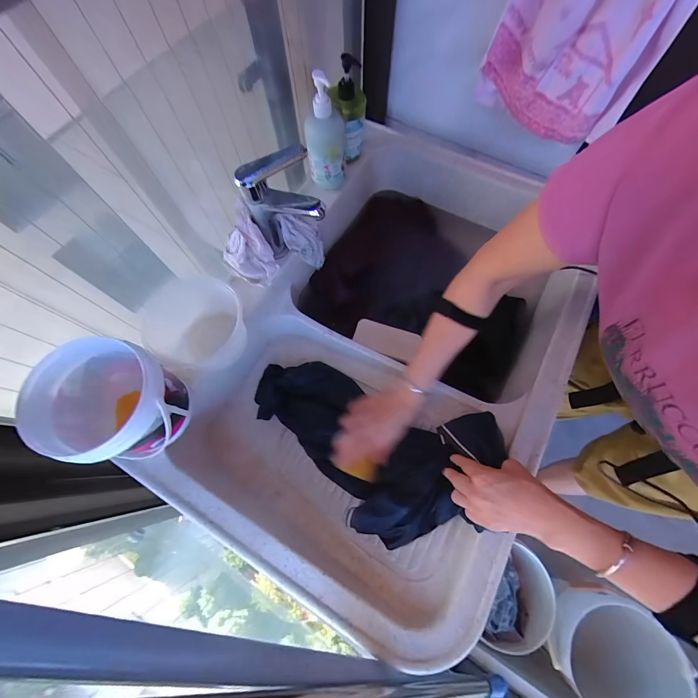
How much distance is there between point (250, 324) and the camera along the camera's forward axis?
23.46 inches

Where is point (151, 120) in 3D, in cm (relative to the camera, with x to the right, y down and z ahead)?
(-33.7, -39.1, 51.8)

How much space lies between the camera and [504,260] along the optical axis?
376 mm

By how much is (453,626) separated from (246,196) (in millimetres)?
648

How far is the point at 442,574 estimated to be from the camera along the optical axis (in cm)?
42.1

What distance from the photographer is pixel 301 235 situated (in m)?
0.582

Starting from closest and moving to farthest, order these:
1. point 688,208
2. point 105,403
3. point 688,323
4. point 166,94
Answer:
1. point 688,208
2. point 688,323
3. point 105,403
4. point 166,94

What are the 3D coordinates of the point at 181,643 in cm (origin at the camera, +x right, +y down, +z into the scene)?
(-11.6, 20.4, 21.0)

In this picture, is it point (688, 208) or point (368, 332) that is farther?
point (368, 332)

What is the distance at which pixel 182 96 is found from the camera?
21.36 inches

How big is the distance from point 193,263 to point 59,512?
490mm

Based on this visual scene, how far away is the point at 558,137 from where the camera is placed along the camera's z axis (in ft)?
1.870

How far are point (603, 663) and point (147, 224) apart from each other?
1.562m

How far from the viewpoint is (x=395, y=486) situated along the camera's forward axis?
0.461 metres

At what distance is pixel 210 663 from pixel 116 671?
6.3 centimetres

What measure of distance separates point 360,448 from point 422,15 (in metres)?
0.807

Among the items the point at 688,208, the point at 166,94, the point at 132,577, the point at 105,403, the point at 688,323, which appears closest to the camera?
the point at 688,208

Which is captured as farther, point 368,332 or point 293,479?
point 368,332

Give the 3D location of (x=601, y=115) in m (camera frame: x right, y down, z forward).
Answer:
(0.438, -0.406, 0.526)

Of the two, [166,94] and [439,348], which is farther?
[166,94]

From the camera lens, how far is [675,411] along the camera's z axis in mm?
245

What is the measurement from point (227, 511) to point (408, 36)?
3.004 feet

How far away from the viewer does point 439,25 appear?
2.051 feet
